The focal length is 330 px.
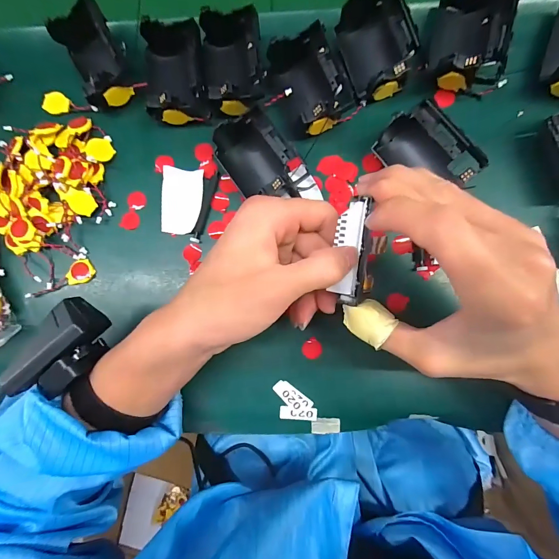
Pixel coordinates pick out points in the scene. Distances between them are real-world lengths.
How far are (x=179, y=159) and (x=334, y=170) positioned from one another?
135 mm

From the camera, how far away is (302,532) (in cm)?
23.8

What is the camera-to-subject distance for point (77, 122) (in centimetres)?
28.1

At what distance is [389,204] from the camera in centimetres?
15.6

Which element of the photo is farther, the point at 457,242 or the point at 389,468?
the point at 389,468

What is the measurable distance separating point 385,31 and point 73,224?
0.995 feet

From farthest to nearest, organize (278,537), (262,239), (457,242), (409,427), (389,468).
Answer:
(409,427) → (389,468) → (278,537) → (262,239) → (457,242)

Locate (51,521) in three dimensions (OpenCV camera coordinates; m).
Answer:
(-0.158, 0.168, 0.221)

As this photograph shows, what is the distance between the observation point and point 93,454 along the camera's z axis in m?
0.209

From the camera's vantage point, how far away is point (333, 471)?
0.391 meters

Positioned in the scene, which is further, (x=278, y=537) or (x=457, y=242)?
(x=278, y=537)

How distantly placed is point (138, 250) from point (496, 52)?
328 millimetres

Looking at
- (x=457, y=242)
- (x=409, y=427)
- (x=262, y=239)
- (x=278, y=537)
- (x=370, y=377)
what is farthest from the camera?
(x=409, y=427)

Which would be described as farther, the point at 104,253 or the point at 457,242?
the point at 104,253

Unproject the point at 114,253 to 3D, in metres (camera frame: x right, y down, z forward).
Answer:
(-0.144, -0.022, 0.283)

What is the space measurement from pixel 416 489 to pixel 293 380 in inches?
8.96

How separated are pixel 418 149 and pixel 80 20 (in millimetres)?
293

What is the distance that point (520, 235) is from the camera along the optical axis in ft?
0.517

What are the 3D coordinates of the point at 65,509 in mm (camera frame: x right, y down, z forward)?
(-153, 165, 228)

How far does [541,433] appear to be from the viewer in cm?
22.9

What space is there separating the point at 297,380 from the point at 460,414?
0.132m

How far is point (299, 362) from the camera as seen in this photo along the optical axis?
27.1cm

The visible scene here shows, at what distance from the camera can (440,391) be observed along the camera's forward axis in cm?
26.1
